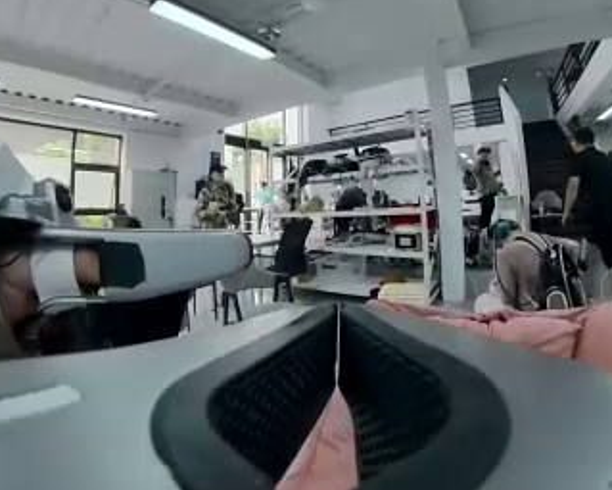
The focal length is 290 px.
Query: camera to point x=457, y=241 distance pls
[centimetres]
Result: Approximately 282.5 centimetres.
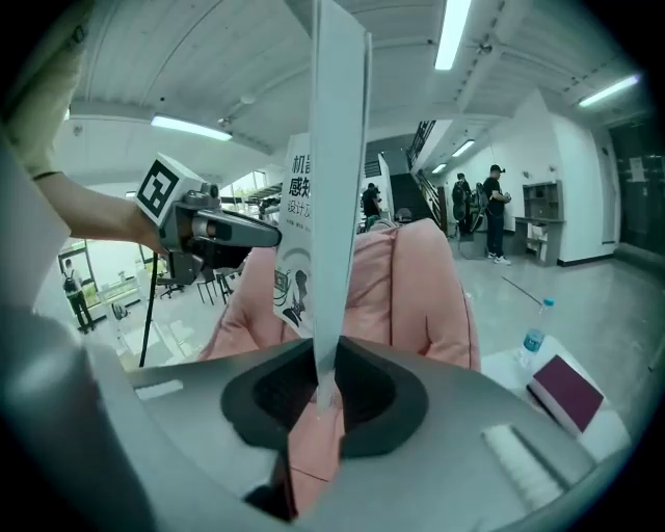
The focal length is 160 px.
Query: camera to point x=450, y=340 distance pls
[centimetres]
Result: Approximately 22.2 centimetres.
